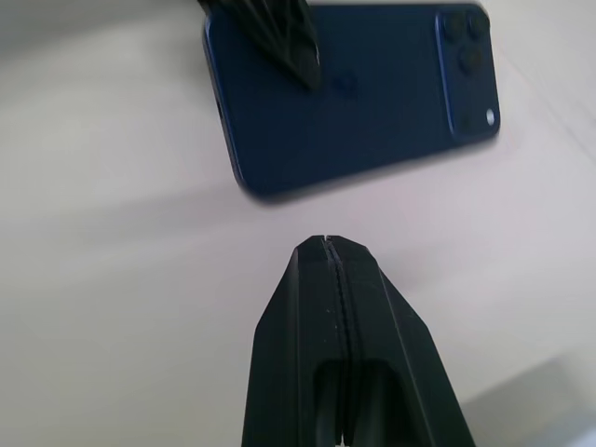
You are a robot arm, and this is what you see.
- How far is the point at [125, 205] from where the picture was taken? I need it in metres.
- ~0.134 metres.
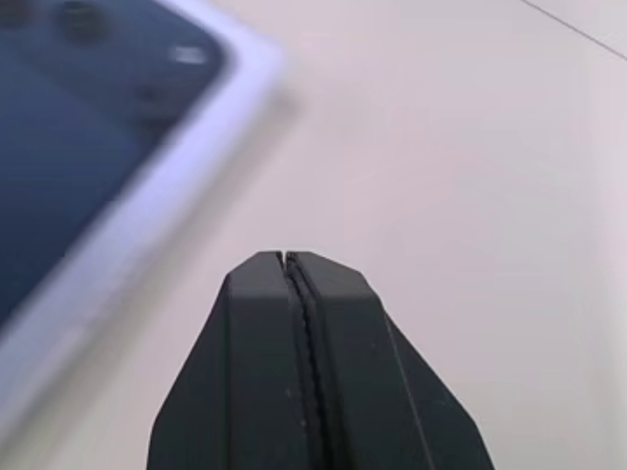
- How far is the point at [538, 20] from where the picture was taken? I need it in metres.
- ~0.298 metres.
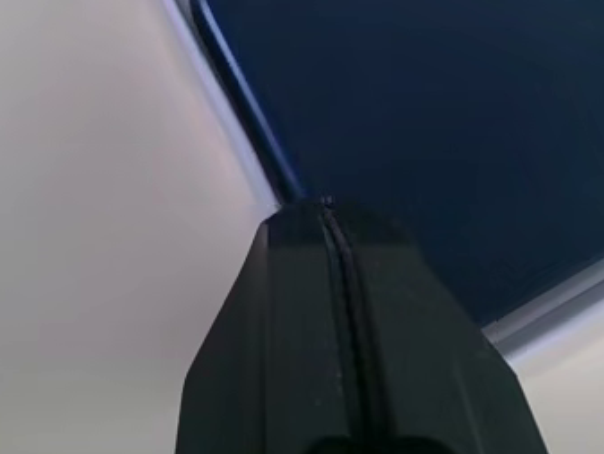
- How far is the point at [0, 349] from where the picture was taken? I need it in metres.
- ~0.115 metres.
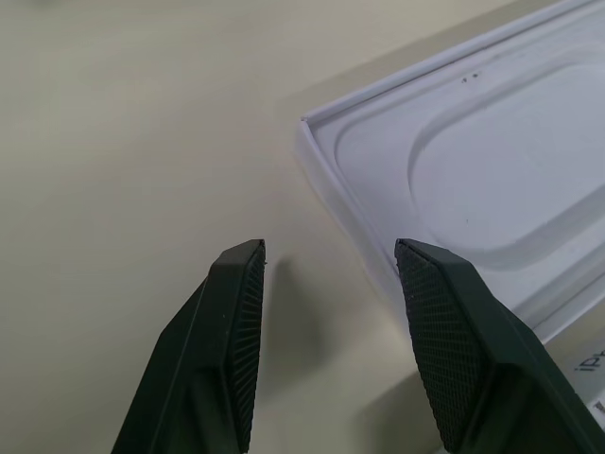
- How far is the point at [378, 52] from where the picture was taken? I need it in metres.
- ~0.140 metres.
